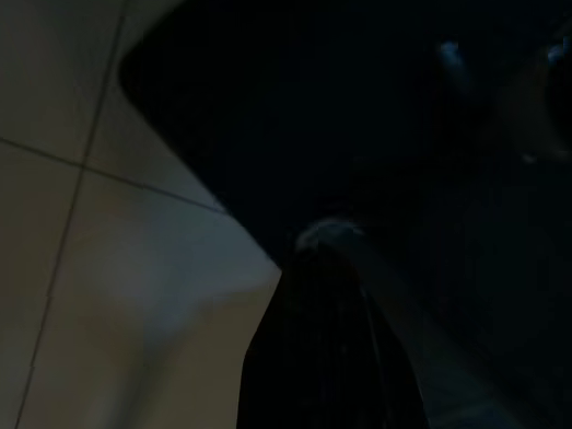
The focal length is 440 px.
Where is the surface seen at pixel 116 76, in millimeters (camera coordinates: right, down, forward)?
(-207, -170, 535)

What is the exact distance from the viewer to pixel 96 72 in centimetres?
53.3

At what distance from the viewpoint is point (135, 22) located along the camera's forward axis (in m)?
0.525

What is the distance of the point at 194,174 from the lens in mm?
570

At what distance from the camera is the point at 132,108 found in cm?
54.8

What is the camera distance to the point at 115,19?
0.519m

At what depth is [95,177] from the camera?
56.9cm

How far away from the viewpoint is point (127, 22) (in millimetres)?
524

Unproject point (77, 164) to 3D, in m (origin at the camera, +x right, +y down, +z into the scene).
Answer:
(-0.267, -0.064, 0.560)

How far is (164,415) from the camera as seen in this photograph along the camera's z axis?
765 millimetres

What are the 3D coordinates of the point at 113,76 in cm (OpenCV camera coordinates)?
(-21.2, -17.0, 53.6)

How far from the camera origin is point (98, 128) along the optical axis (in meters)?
0.552
